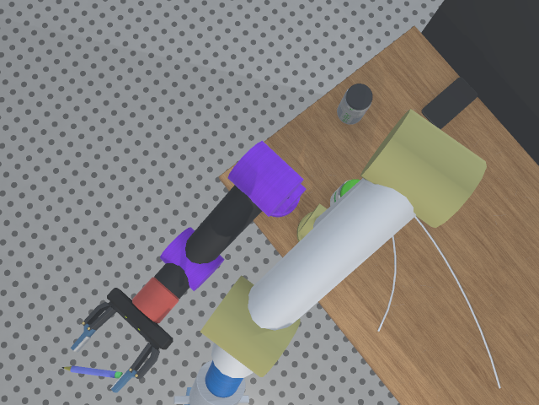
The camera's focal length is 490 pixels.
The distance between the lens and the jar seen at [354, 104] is 1.13 meters.
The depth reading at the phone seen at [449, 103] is 1.26 meters.
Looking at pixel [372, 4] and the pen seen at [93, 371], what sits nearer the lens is the pen seen at [93, 371].
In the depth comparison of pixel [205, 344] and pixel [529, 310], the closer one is pixel [529, 310].
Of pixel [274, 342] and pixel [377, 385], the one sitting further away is pixel [377, 385].
